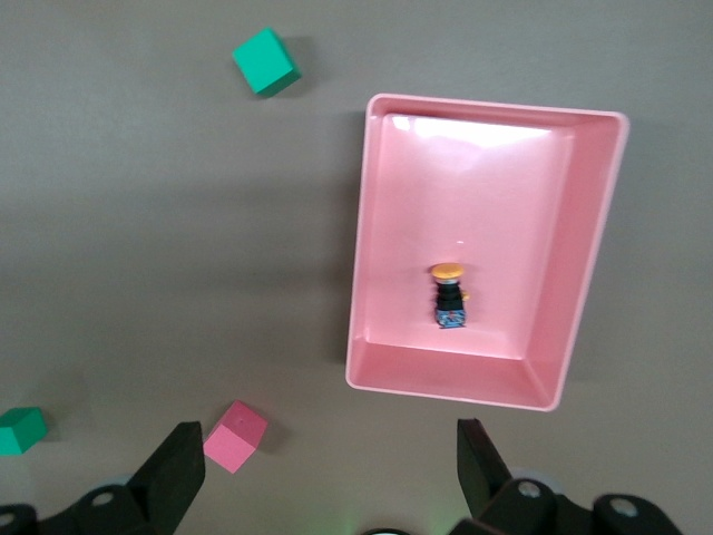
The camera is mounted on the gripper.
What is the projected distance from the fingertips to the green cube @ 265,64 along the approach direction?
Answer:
It's 32.3 centimeters.
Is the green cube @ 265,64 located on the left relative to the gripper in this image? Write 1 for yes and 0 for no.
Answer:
1
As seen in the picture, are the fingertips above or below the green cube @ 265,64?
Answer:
The fingertips appear below the green cube @ 265,64 in the picture.
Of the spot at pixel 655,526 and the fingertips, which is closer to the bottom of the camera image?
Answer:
The spot at pixel 655,526 is nearer the bottom of the camera image than the fingertips.
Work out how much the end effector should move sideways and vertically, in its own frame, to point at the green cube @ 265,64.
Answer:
Shift 8.5 centimeters left and 24.2 centimeters up.
